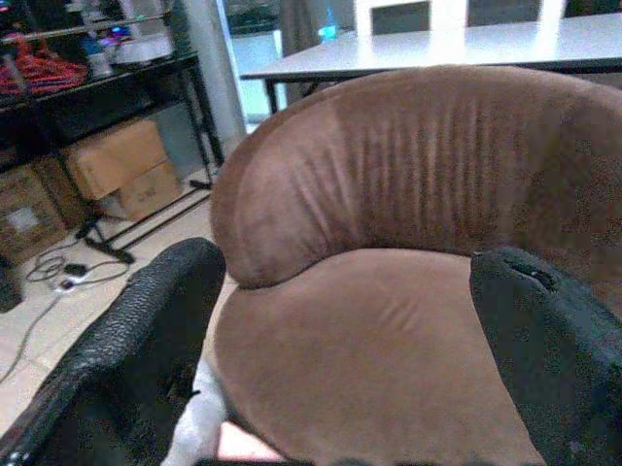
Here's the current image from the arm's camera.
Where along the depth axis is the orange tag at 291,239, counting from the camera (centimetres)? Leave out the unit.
no orange tag in this image

